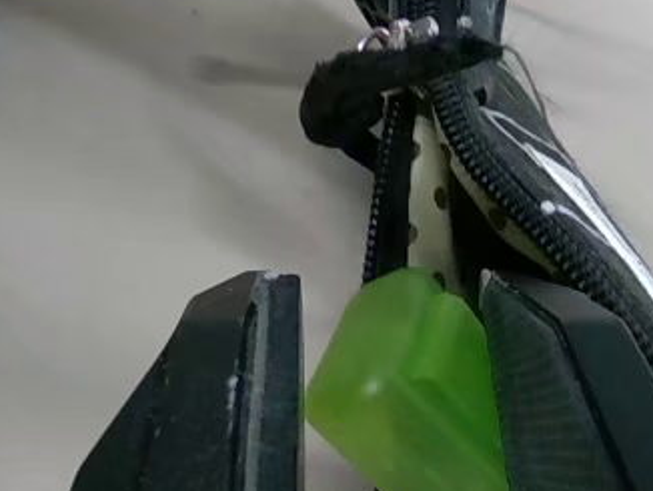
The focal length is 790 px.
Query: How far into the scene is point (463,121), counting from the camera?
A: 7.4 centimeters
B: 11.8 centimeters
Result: B
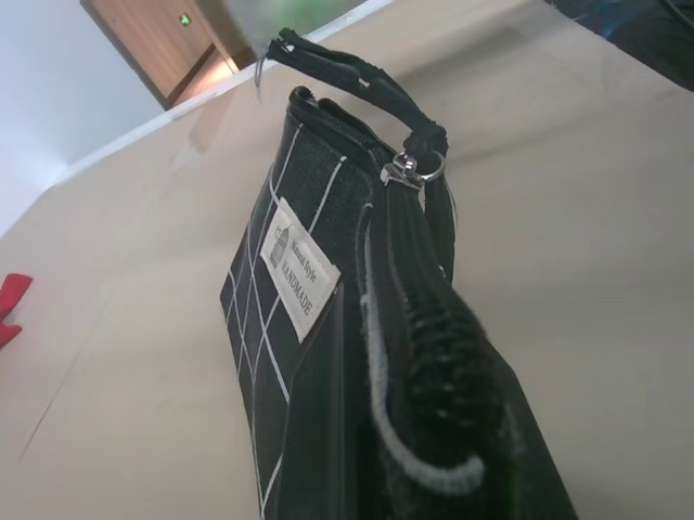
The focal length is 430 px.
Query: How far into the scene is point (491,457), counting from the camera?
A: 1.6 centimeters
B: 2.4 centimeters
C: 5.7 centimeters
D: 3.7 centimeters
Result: C
